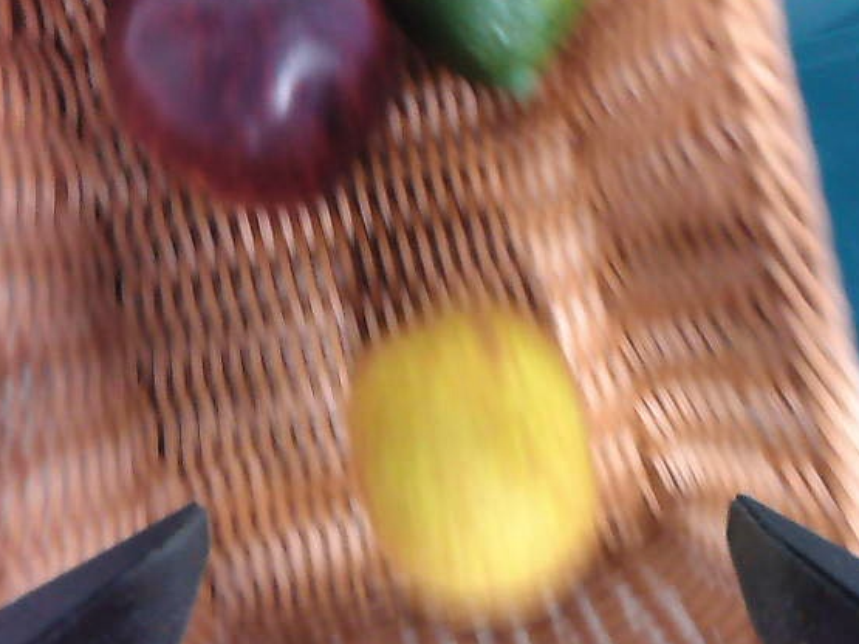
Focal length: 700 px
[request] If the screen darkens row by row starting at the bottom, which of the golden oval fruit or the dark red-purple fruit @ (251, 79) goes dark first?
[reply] the golden oval fruit
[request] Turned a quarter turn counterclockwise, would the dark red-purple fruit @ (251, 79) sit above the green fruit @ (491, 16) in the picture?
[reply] no
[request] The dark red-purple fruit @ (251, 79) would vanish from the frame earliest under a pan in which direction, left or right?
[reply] right
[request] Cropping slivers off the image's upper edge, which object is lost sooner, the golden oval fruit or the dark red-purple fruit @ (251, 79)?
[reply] the dark red-purple fruit
